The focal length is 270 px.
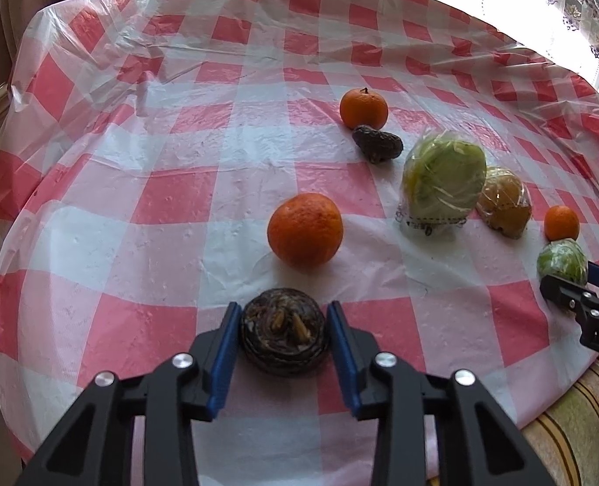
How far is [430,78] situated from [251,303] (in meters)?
0.490

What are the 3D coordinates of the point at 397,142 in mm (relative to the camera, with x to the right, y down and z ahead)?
(77, -78, 191)

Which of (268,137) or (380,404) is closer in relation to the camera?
(380,404)

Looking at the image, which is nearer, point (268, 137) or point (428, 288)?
point (428, 288)

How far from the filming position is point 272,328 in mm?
103

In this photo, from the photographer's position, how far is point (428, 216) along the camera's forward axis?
152mm

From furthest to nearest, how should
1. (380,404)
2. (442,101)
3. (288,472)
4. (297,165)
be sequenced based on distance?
(442,101)
(297,165)
(288,472)
(380,404)

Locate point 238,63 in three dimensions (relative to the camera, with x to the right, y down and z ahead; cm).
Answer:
(-8.2, -25.3, 31.2)

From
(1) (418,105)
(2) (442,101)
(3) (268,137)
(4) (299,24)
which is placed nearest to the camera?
(3) (268,137)

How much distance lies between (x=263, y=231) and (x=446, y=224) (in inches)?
4.65

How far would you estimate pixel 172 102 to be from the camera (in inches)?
9.92

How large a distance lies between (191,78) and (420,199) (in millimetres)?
307

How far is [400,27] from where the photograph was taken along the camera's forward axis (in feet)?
1.237

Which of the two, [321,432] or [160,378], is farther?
[321,432]

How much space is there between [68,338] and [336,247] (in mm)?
144

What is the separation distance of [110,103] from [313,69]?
0.279m

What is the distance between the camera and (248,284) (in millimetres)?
140

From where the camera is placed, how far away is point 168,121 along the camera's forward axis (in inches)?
9.12

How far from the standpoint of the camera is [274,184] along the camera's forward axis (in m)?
0.183

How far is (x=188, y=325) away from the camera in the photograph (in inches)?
4.85

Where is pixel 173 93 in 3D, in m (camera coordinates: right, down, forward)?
(-0.148, -0.180, 0.261)

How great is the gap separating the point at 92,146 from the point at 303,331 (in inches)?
9.00

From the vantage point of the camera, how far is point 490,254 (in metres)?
0.160
